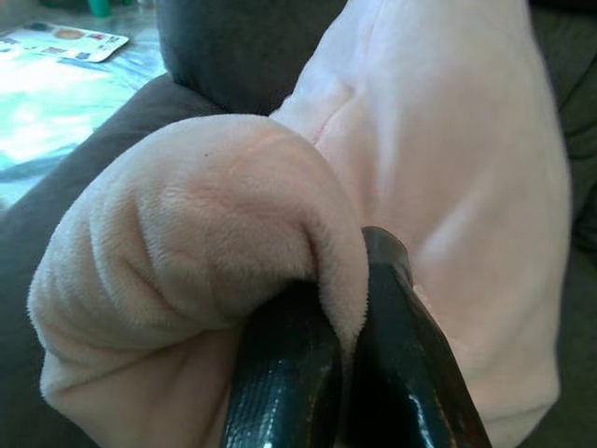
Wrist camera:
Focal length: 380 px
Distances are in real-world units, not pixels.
range the point at (365, 210) to the point at (118, 289) ... 6 centimeters
camera depth of the point at (393, 133) ... 12 centimeters
the point at (339, 136) observed depth ... 12 centimeters
the point at (152, 272) or the point at (365, 210) farther away ... the point at (365, 210)
